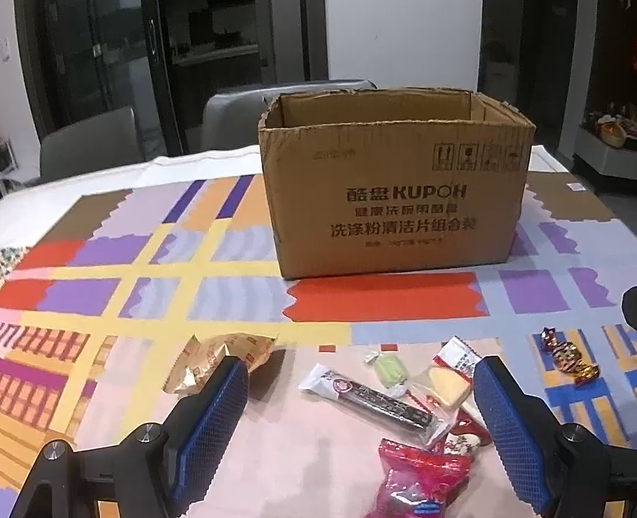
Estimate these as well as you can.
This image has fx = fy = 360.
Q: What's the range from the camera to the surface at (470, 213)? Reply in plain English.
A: Around 305 mm.
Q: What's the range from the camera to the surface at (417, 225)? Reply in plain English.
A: Around 315 mm.
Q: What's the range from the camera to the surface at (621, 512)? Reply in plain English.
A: Around 130 mm.
